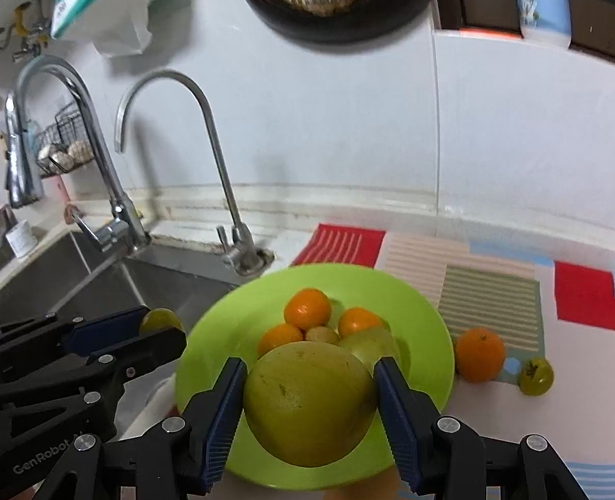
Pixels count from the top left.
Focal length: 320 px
In this photo, of the small green fruit located at (535, 376) and pixel (488, 158), the more distant one is pixel (488, 158).
The melon located at (310, 403) sits 8.9 cm from the camera.
The distance from the camera to the green plate located at (428, 336) is 22.8 cm.
Pixel (121, 365) appears at a camera distance of 11.3 cm.
Between the small green fruit located at (535, 376) and the green plate located at (428, 336), the distance is 9.4 cm.
From the viewpoint of this photo, pixel (254, 72) is 35.3 cm away.
